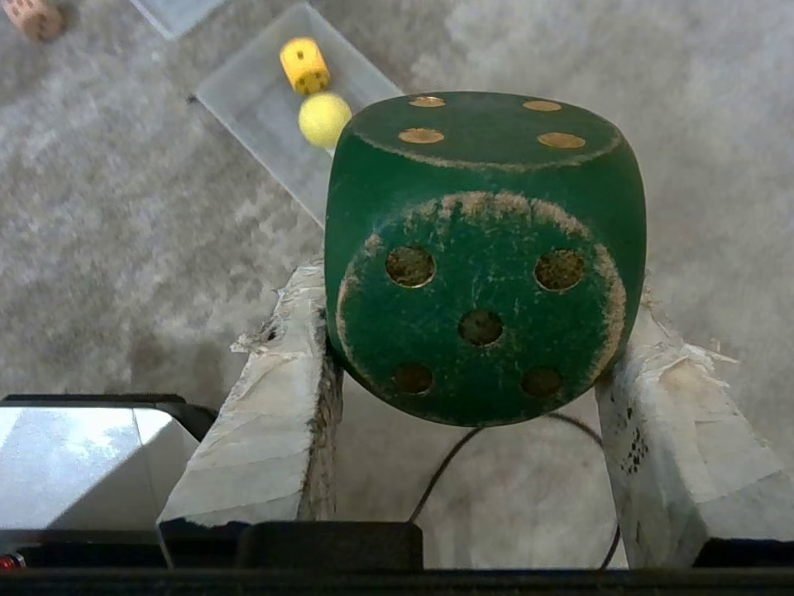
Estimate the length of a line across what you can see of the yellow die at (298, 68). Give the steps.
Real span: about 5.2 cm
Edge pixels: (285, 74), (323, 58)
Span in pixels = sqrt((323 - 285)^2 + (74 - 58)^2) = 41 px
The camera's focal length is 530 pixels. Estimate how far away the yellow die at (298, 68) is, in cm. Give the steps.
Distance from the camera = focal length * real span / span in pixels = 530 * 5.2 / 41 = 67.2 cm
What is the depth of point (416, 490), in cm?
62.6
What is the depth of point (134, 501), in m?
0.399
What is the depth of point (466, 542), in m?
0.617
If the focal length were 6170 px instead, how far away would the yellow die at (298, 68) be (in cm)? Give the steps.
Distance from the camera = focal length * real span / span in pixels = 6170 * 5.2 / 41 = 782.5 cm
